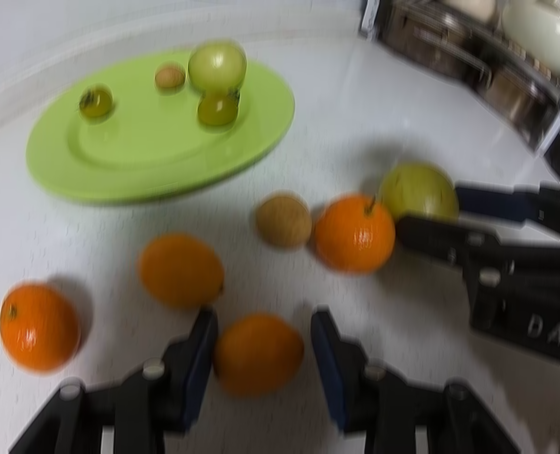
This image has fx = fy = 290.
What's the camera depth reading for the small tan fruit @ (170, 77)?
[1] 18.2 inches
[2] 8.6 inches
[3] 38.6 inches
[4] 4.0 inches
2
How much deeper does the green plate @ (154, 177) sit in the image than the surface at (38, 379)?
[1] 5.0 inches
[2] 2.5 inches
2
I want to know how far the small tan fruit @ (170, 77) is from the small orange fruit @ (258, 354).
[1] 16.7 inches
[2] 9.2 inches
2
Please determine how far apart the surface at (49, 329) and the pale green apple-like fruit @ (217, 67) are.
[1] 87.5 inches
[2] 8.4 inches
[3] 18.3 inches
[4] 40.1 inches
2
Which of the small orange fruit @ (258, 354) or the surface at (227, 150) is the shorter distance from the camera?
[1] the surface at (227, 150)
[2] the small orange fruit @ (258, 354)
2
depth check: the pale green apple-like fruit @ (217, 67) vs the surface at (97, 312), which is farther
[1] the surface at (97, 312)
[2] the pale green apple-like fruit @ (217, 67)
2
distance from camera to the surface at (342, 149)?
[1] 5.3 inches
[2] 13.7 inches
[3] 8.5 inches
3
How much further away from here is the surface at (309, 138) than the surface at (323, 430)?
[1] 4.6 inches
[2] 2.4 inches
1
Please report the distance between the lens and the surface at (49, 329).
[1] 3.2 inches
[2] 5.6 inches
1
